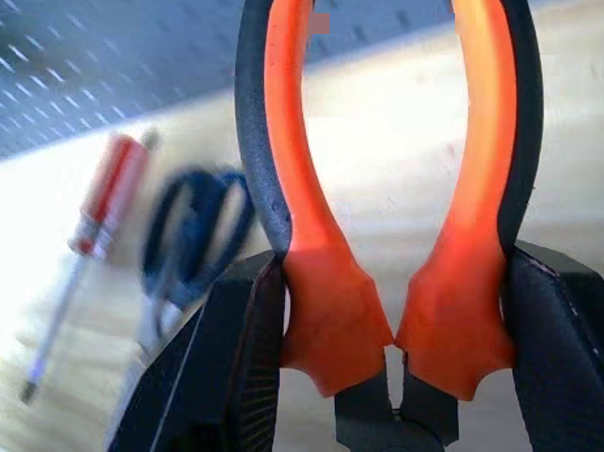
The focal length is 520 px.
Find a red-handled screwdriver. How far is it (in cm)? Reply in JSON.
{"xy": [122, 166], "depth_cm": 35.8}
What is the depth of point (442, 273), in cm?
8.7
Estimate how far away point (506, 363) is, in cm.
8.6
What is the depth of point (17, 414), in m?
0.330
